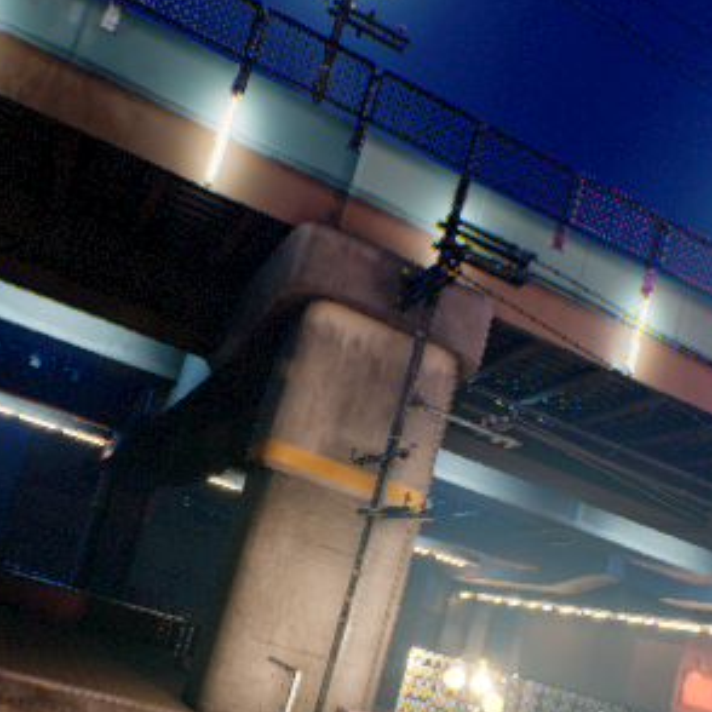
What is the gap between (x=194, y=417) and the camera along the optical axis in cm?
2290

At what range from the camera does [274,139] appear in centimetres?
1576

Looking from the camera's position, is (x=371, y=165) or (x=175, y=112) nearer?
(x=175, y=112)

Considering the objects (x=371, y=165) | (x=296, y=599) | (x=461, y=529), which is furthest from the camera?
(x=461, y=529)

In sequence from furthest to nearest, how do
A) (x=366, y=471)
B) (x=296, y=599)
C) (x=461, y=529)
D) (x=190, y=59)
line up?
(x=461, y=529) > (x=190, y=59) > (x=366, y=471) > (x=296, y=599)

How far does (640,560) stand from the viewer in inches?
1192

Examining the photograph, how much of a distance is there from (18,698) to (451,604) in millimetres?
41743

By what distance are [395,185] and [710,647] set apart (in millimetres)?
33475

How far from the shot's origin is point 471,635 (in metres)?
61.1

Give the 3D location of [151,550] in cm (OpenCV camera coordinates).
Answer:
(-1449, 1377, 5202)

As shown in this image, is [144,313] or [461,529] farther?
[461,529]

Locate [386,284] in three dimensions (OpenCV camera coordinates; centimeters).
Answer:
(50, -124, 1520)

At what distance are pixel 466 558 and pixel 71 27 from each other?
3665 centimetres

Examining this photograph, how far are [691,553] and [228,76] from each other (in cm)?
2414

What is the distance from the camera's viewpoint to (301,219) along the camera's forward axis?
1568 cm

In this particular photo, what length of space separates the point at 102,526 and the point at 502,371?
28.6 metres

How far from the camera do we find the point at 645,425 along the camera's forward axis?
70.0 ft

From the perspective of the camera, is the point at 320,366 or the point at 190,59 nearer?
the point at 320,366

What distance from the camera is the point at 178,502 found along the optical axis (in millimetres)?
53580

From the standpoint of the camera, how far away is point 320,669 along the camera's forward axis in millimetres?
13188

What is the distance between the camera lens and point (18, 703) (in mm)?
9536

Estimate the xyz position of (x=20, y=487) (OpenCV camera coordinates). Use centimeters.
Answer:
(-2263, 885, 4935)

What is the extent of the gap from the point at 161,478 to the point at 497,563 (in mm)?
19955
